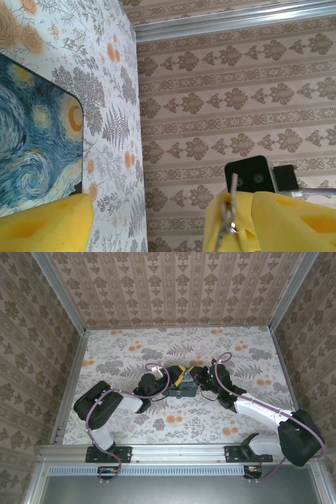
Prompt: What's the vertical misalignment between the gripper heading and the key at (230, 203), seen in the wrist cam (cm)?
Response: 1.3 centimetres down

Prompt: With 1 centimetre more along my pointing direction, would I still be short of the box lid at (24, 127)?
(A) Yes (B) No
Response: (A) Yes

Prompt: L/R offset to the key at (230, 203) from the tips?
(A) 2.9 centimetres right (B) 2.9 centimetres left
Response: (A) 2.9 centimetres right

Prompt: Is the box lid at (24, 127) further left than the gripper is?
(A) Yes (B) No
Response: (A) Yes

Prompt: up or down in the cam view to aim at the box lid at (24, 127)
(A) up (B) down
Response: (A) up

